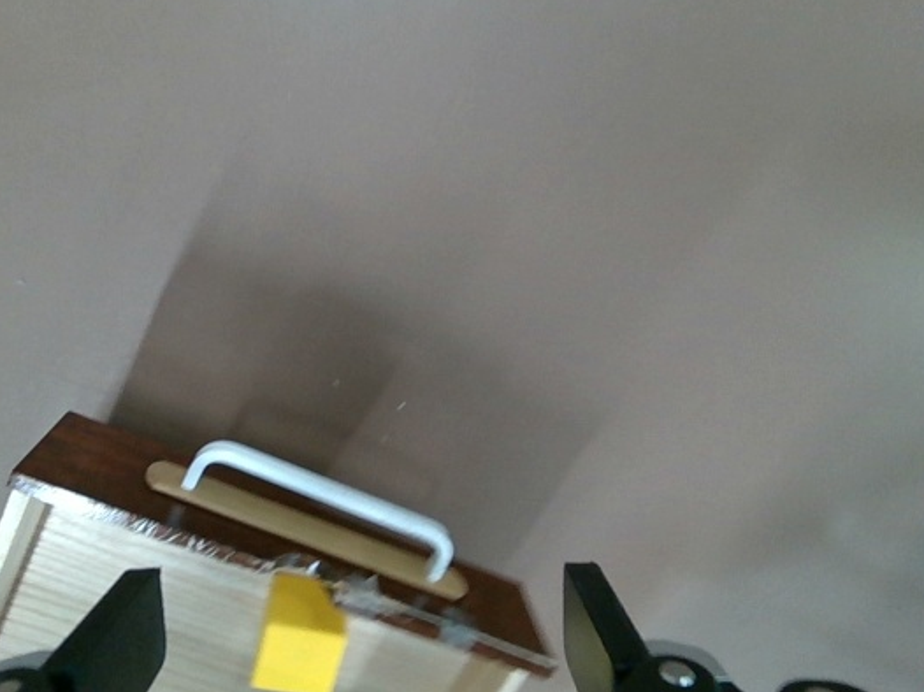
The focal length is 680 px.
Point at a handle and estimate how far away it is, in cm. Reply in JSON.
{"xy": [329, 490], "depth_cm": 39.8}
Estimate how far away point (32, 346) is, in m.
0.499
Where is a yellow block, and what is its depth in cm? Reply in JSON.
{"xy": [297, 634], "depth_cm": 39.8}
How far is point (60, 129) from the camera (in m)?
0.446
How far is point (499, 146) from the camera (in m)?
0.470
